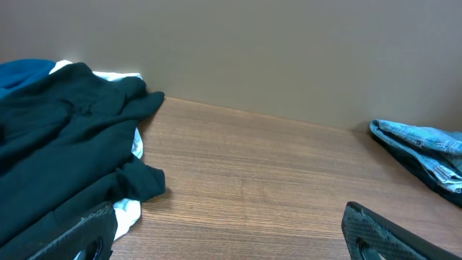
Distance from the jaw tips to the black garment at [71, 168] along the approach axis in meters?
0.149 m

What's the approach distance from the fingertips to the white garment at [127, 206] in meters?
0.144 m

Side offset from my fingertips to the white garment at [127, 206] in meters?
0.127 m to the left

